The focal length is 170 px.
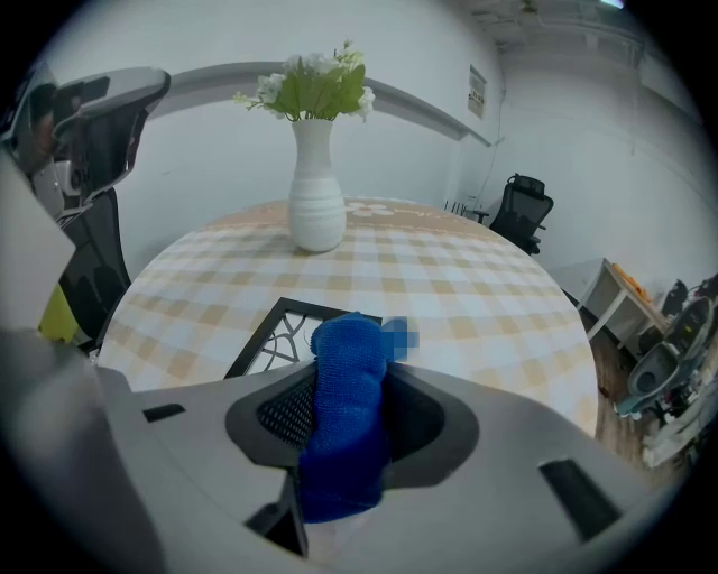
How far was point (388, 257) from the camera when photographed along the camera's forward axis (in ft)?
0.92

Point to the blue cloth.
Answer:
[347,412]

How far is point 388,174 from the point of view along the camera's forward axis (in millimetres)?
1298

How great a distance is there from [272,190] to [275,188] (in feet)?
0.07

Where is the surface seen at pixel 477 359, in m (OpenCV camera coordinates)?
(0.117, 0.076, 0.135)

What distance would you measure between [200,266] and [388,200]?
69.8 centimetres

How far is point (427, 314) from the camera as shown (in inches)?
7.13

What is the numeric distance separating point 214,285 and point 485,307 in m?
0.38

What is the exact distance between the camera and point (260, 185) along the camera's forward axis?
88.8 centimetres

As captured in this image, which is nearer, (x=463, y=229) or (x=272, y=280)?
(x=272, y=280)

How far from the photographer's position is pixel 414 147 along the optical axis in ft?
4.09

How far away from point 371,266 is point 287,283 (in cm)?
12.4

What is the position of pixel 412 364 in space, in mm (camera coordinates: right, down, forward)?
(49, 74, 135)

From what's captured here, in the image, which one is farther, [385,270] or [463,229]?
[463,229]

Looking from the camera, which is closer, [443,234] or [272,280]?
[272,280]

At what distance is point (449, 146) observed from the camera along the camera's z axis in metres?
1.40

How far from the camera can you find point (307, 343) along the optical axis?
0.460 feet

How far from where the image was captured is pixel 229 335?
14.5 centimetres
